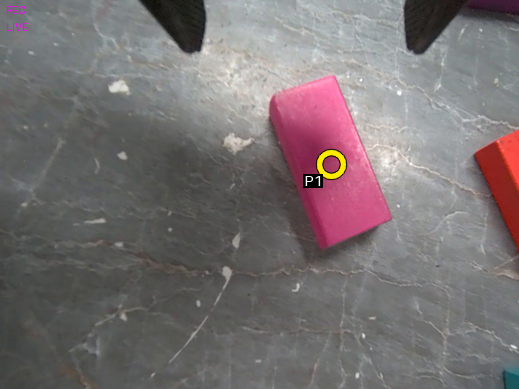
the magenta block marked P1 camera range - 12.9 cm
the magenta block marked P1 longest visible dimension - 6.0 cm
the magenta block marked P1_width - 3.0 cm
